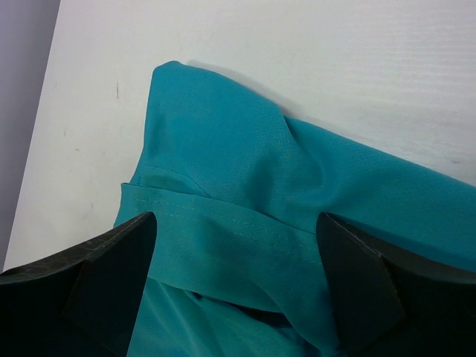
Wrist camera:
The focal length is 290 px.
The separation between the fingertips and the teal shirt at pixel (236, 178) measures 23 millimeters.
